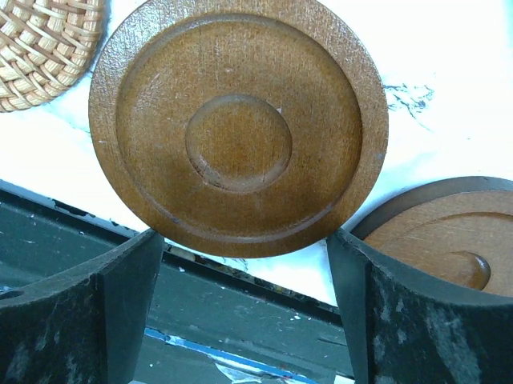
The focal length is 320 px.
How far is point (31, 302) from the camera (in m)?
0.062
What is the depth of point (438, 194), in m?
0.127
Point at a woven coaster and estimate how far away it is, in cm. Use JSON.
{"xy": [49, 38], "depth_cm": 10.3}
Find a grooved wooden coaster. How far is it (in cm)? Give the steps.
Location: (239, 114)
Opposite edges: (91, 128), (387, 128)
Apparent size = 387 - 91 = 296 px
Physical size: about 10.7 cm
Depth = focal length * physical size / apparent size = 320 * 10.7 / 296 = 11.6 cm
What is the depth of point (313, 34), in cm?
9.8
